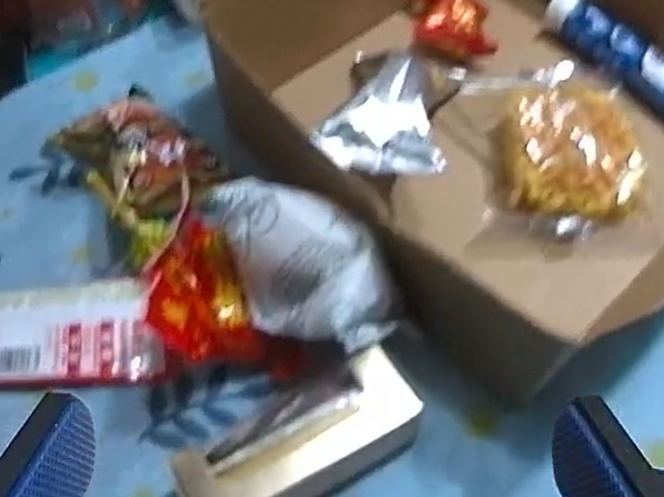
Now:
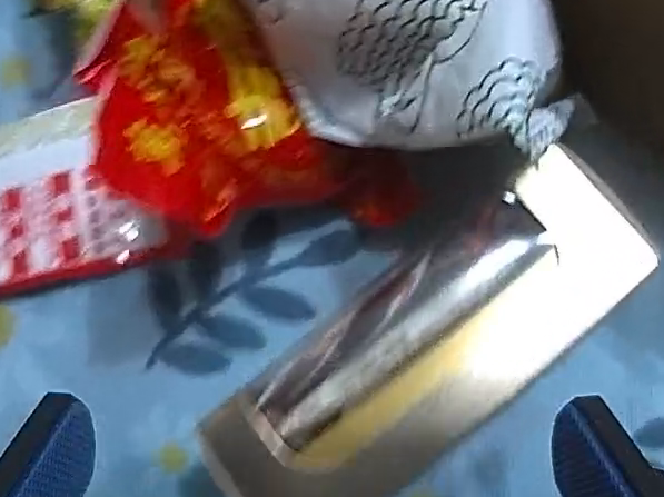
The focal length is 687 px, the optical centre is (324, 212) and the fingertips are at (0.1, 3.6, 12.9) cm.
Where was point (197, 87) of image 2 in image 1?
[197, 287]
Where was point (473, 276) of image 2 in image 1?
[323, 409]
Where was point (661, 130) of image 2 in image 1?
[454, 348]
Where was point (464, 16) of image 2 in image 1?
[330, 276]
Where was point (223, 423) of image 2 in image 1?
[183, 458]
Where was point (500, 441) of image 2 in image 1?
out of view
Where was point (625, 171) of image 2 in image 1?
[429, 367]
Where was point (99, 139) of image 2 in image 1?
[150, 305]
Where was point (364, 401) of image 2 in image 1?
[257, 459]
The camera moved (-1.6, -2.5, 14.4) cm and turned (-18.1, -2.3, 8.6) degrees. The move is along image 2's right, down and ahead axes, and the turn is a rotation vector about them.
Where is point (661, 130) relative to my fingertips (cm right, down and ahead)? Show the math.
In image 1: (454, 348)
Lens distortion: too large to triangulate
Depth by eye ≈ 16.7 cm
Right of the camera ≈ 9.0 cm
Down from the camera ≈ -2.2 cm
Offset = (right, down, depth) - fingertips = (9.0, -2.2, 16.7) - (0.1, 3.6, 12.9) = (8.9, -5.8, 3.8) cm
Between the fingers? no
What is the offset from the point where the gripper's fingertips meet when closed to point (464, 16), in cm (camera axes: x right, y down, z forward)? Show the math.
In image 1: (330, 276)
Lens distortion: small
Without the rotation = (330, 276) rotated by (18.1, 2.3, -8.6) degrees = (351, 53)
Shift in x = 351 - 464 = -113 px
Pixels from centre = 351 - 324 = 27 px
Depth = (focal length · move right - pixels from centre · move ahead) / shift = (687 · (-1.6) - 27 · 14.4) / (-113) = (-1099.2 - 388.8) / (-113) = -1488 / (-113) = 13.2 cm
Right of the camera ≈ 2.8 cm
Down from the camera ≈ -3.9 cm
Offset = (right, down, depth) - fingertips = (2.8, -3.9, 13.2) - (0.1, 3.6, 12.9) = (2.7, -7.5, 0.3) cm
Between the fingers? no
